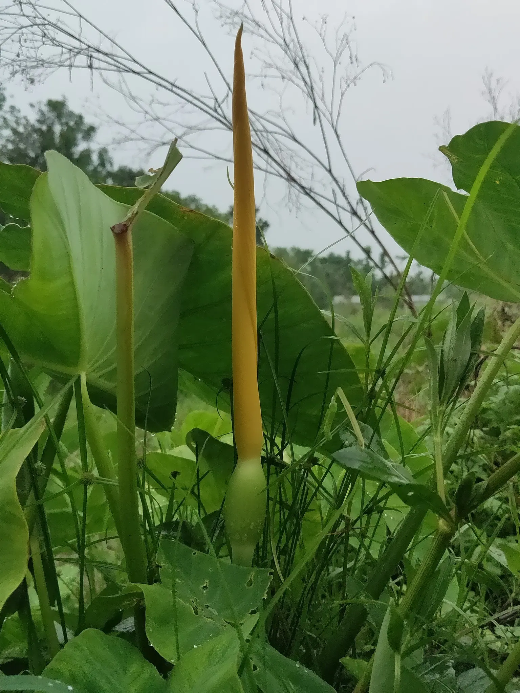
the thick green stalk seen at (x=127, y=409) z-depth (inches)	10.1
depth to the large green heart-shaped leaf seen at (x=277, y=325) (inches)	13.1
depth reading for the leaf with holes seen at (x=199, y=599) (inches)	10.4
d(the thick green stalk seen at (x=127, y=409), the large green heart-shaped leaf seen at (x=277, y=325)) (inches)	4.5
